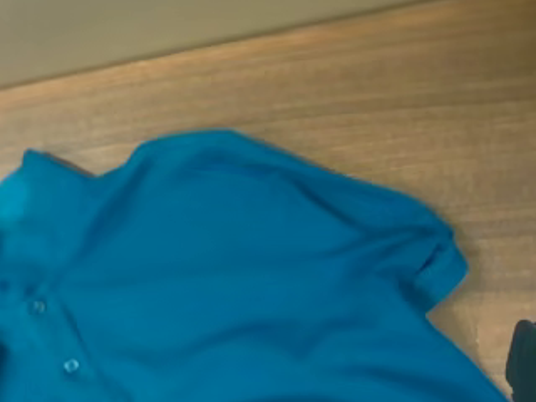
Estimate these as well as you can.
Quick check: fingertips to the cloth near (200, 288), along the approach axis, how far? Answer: 0.287 m.
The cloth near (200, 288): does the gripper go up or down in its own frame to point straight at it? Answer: Down.
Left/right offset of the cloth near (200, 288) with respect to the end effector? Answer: Left 0.051 m.
